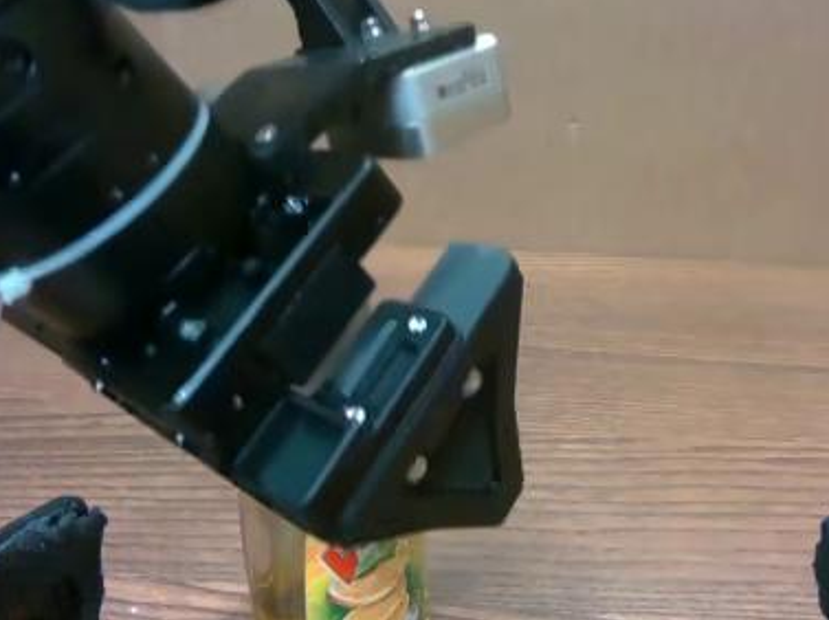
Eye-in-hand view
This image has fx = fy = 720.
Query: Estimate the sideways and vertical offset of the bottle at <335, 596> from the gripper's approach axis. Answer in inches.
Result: left: 1.7 inches, then down: 4.3 inches
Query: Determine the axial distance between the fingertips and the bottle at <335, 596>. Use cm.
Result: 8.6 centimetres
